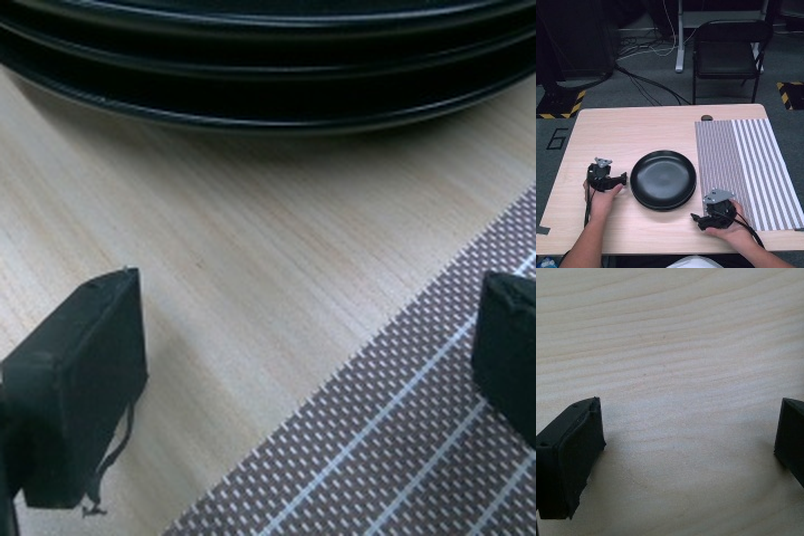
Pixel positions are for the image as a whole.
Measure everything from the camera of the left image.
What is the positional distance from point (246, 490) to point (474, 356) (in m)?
0.053

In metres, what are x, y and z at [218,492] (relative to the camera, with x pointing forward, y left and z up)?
(0.092, 0.010, -0.043)

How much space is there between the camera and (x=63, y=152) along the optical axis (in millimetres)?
136

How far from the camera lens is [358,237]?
0.400 feet

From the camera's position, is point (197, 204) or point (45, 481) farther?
point (197, 204)

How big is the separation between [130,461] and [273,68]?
3.23 inches

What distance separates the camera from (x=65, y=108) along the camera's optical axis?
145 mm

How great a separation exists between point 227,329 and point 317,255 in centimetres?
2.9

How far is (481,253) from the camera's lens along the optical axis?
0.119m

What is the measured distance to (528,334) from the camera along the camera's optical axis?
0.073 m

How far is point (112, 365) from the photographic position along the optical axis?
0.244 ft

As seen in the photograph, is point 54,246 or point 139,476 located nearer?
point 139,476

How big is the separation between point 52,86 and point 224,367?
0.075 metres

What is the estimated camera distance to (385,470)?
9.4 centimetres

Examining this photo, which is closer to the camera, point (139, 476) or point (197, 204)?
point (139, 476)

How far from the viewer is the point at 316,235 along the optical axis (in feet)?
0.401

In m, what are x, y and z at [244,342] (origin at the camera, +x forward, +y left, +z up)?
(0.108, 0.005, -0.017)
